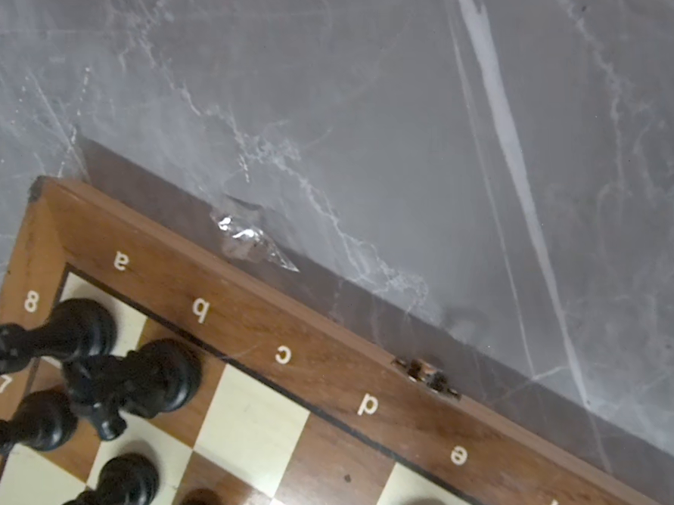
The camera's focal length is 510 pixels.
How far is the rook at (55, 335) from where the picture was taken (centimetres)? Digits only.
14.0
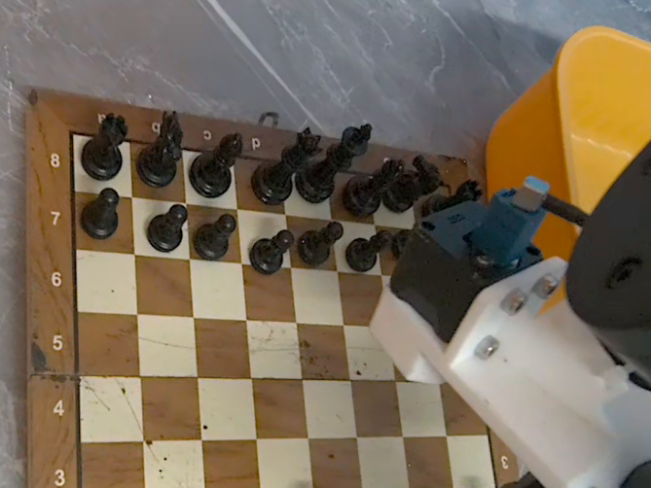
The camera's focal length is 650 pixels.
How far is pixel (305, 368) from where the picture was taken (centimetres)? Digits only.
30.1
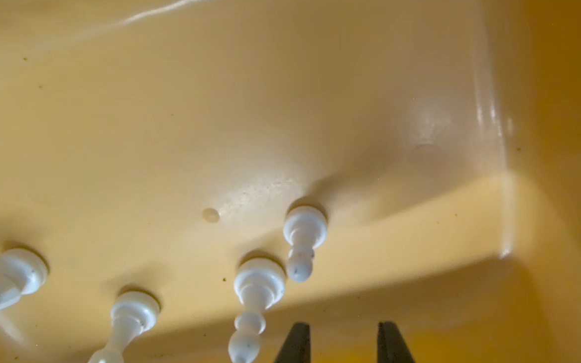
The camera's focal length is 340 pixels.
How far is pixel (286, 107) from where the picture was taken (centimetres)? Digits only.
10.6
